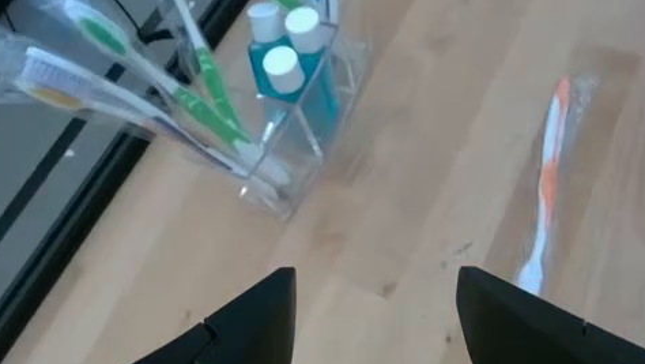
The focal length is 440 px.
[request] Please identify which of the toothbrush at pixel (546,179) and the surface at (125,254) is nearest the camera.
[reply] The toothbrush at pixel (546,179).
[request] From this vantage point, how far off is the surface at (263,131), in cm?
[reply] 37.8 cm.
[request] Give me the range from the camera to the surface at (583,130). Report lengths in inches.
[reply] 12.5 in.
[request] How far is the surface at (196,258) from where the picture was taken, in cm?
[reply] 34.4 cm.
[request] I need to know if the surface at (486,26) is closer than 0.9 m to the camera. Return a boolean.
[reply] True
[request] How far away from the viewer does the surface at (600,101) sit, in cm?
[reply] 32.2 cm.
